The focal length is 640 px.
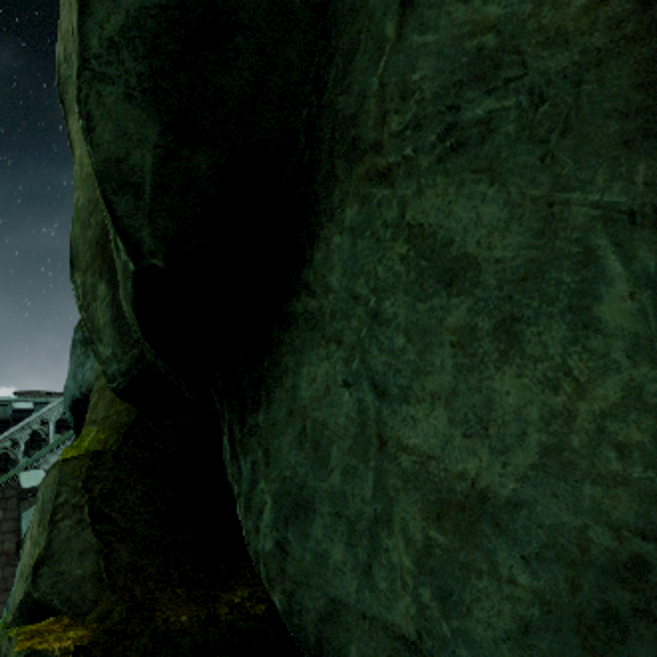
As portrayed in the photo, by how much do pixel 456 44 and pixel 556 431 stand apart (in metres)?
1.79

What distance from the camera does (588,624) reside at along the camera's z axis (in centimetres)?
213

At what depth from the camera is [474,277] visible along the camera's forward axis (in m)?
2.67

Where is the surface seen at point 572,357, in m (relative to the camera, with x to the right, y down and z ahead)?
(0.89, 0.10, 2.31)

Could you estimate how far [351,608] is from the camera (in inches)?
112

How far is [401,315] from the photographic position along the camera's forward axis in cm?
293

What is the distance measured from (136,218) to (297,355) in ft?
3.83

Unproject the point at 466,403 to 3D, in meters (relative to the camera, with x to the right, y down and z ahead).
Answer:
(0.57, 0.30, 2.58)

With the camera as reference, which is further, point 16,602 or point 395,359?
point 16,602

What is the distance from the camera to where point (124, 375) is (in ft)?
15.2

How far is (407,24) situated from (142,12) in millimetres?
1766

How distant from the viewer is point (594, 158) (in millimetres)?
2387

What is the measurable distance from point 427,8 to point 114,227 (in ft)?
6.61

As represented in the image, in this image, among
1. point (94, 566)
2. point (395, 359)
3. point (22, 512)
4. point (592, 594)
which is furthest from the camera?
point (22, 512)

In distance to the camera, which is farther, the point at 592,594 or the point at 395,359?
the point at 395,359

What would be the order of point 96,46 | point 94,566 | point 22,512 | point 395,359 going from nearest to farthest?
point 395,359
point 96,46
point 94,566
point 22,512

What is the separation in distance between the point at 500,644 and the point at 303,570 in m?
1.06

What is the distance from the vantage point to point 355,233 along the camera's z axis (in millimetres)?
3249

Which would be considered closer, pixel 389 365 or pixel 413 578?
pixel 413 578

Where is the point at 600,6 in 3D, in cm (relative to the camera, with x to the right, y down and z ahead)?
(108, -128, 248)

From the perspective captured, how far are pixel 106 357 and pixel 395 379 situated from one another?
9.29 ft

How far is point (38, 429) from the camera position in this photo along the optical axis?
21.1 m

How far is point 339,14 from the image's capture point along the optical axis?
370cm
